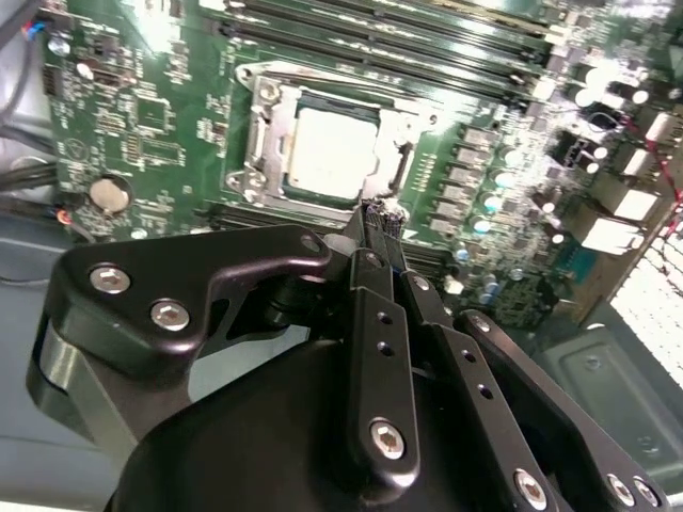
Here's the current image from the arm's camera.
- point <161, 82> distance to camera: 0.204 meters
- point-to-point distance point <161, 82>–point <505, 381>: 0.198 meters
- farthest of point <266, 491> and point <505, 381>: point <505, 381>
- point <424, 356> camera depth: 0.103 meters
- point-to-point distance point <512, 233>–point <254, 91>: 0.162 meters
